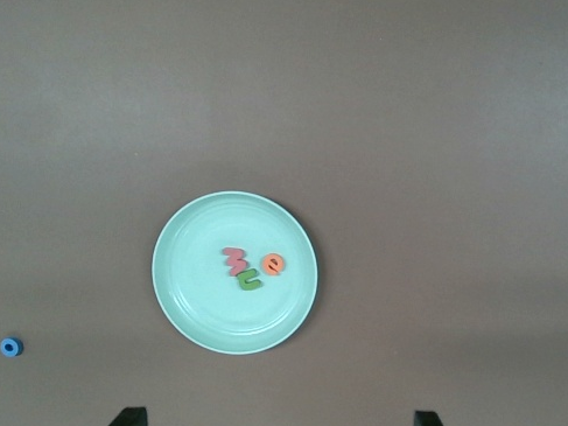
how much further does the gripper need to advance to be level with the blue plate located at (224, 318)
(in inches)
About 16 in.
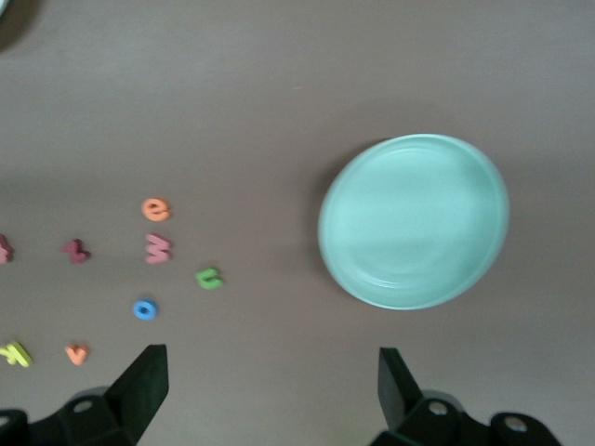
how much further does the gripper need to advance to be level with the blue plate located at (414, 220)
(in inches)
About 10 in.
